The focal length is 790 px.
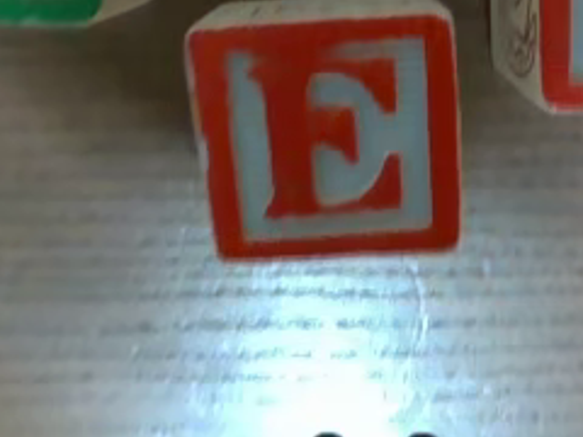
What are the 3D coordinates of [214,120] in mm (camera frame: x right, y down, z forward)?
(-8, -11, 90)

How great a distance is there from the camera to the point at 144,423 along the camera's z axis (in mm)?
140

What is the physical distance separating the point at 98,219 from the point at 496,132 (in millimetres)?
64

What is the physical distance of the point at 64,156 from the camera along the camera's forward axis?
0.124m

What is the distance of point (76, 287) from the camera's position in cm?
13.2

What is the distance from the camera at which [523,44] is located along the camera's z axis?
9.3 centimetres

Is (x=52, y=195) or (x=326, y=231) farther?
(x=52, y=195)

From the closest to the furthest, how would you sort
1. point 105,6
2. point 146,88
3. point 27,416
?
point 105,6 < point 146,88 < point 27,416

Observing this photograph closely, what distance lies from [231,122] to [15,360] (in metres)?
0.070

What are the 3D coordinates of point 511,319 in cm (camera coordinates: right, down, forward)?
(3.7, 1.7, 13.1)

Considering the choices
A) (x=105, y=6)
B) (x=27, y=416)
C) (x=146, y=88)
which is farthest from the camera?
(x=27, y=416)

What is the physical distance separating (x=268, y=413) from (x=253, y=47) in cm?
7.4

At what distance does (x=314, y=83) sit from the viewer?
0.290 feet

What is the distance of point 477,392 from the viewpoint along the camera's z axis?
0.136 meters

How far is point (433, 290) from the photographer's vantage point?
0.129 m

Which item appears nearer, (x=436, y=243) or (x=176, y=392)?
(x=436, y=243)

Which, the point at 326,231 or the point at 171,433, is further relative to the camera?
the point at 171,433

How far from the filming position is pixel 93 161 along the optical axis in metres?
0.124

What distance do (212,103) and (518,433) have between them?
0.283 ft

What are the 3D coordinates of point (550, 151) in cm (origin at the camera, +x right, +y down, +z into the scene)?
(4.0, -1.0, 12.0)

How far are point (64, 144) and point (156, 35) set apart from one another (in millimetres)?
22

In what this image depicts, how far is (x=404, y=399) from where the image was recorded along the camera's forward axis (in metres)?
0.137
